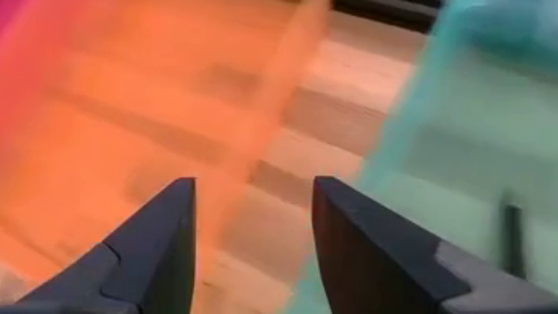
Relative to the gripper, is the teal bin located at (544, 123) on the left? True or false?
false
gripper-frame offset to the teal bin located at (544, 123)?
right 182mm, down 53mm and forward 176mm
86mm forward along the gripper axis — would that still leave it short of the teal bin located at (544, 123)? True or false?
true
